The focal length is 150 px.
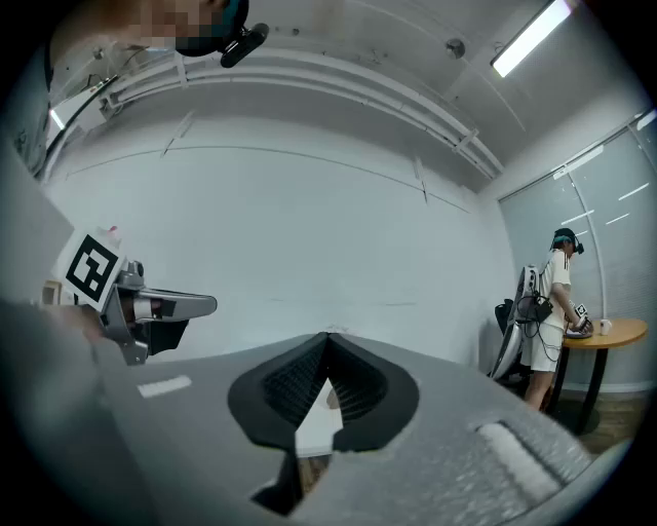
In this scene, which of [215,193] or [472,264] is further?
[472,264]

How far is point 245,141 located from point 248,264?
95.9 centimetres

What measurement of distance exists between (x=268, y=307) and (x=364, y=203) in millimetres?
923

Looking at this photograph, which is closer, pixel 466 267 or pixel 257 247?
pixel 257 247

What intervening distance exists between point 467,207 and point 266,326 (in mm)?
2399

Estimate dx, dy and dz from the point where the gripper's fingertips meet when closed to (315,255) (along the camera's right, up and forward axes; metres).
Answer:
(-0.069, 0.080, 0.795)

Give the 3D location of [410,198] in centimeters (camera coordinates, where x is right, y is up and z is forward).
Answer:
(70.4, 52.9, 120.4)

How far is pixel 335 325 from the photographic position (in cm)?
84.2

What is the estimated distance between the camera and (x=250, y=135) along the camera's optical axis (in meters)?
0.953

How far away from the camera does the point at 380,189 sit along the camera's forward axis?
44.67 inches

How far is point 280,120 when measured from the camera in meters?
1.067

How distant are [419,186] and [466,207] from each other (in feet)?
2.799

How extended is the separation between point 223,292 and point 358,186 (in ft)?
3.701

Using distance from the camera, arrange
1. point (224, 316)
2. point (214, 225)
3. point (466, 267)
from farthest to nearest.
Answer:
point (466, 267) → point (214, 225) → point (224, 316)

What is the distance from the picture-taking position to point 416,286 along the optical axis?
3.390 ft

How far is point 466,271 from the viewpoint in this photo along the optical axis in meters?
1.227

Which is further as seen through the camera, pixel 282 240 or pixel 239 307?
pixel 282 240

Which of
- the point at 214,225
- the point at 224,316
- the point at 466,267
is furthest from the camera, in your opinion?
the point at 466,267

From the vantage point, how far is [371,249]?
99.9 cm

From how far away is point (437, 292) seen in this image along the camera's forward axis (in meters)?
1.077

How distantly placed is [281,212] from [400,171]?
1174 millimetres

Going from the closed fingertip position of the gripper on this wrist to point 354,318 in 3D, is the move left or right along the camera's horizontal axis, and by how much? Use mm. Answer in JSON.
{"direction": "right", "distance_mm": 160}

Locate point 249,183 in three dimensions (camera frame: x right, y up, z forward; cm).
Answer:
(-51.1, 49.7, 88.5)

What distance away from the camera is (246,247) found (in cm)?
81.2

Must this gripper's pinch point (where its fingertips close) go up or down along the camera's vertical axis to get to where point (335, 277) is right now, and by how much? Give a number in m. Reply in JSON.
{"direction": "down", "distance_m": 0.052}

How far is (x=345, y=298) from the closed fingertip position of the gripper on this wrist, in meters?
0.810

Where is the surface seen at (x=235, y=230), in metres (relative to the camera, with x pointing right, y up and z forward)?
(-0.538, 0.169, 0.812)
